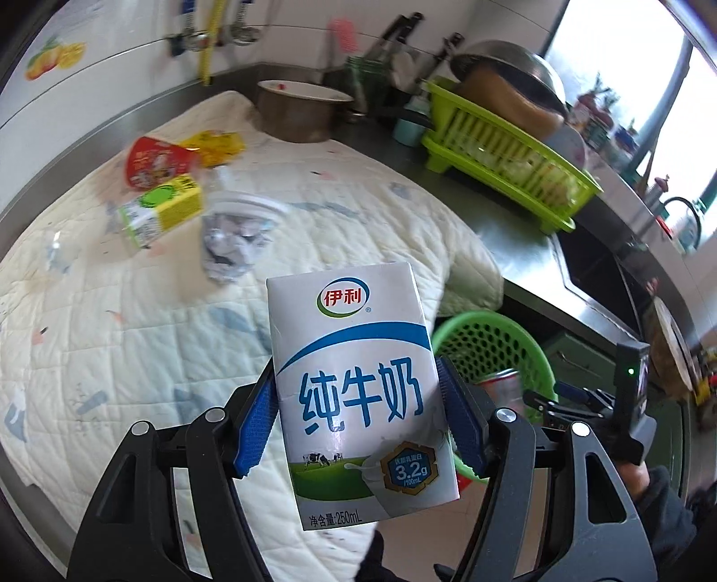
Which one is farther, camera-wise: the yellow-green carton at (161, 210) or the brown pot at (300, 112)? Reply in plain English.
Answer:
Between the yellow-green carton at (161, 210) and the brown pot at (300, 112), the one lying at greater depth is the brown pot.
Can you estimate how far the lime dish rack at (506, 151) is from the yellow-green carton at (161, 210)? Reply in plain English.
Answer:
A string stretched from the yellow-green carton at (161, 210) to the lime dish rack at (506, 151) would measure 56.3 centimetres.
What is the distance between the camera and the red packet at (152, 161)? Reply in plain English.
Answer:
The red packet at (152, 161) appears at a camera distance of 25.9 centimetres.
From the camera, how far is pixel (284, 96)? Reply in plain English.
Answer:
Pixel (284, 96) is at a depth of 37.0 centimetres.
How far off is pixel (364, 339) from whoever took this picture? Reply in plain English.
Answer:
Pixel (364, 339) sits 10.4 centimetres from the camera.
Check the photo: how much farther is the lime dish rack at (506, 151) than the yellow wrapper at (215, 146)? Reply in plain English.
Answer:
The range offset of the lime dish rack at (506, 151) beyond the yellow wrapper at (215, 146) is 10.0 centimetres.
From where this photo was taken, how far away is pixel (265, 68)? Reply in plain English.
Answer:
The z-distance from the camera to pixel (265, 68) is 47.6 centimetres.
